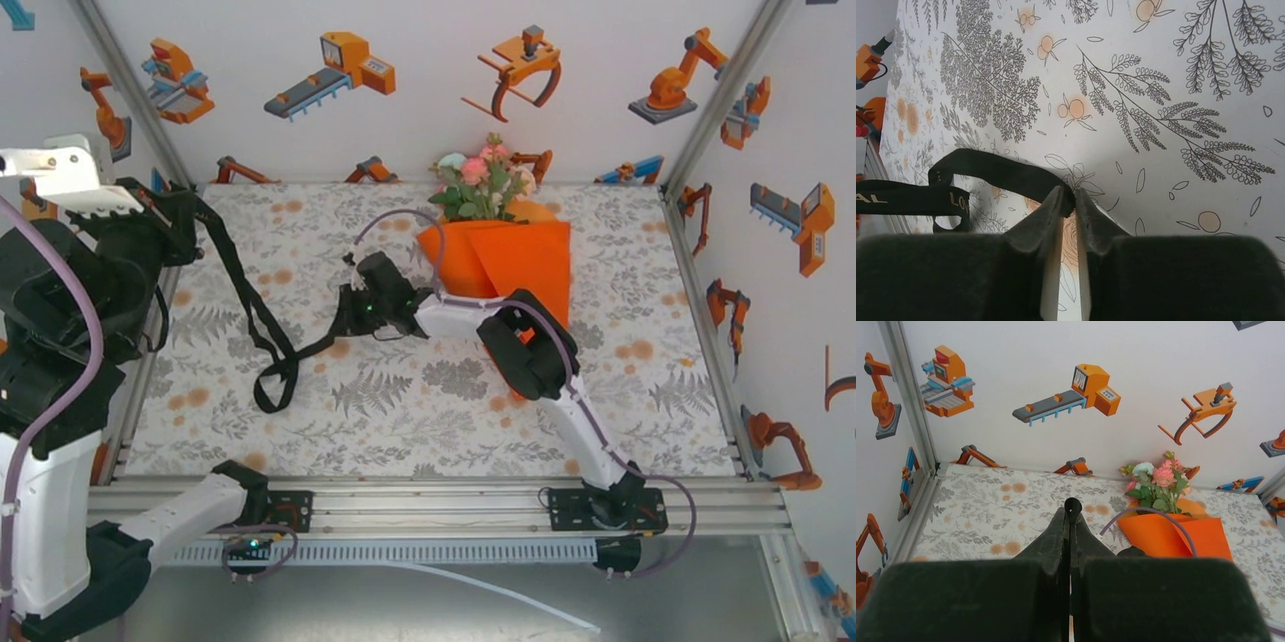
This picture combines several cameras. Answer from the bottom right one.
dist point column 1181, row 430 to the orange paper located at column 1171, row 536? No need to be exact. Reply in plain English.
The distance is about 33 cm.
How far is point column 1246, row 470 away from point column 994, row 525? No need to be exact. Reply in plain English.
About 88 cm, straight-line.
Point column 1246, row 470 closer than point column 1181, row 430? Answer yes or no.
no
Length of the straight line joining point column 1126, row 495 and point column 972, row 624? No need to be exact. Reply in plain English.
Just about 81 cm.
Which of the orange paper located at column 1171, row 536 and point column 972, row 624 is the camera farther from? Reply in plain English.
The farther one is the orange paper located at column 1171, row 536.
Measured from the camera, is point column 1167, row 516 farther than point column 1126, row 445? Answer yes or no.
no
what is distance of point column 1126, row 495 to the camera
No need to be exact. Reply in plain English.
Roughly 81 cm from the viewpoint.
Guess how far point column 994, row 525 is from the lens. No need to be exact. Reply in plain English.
About 71 cm.
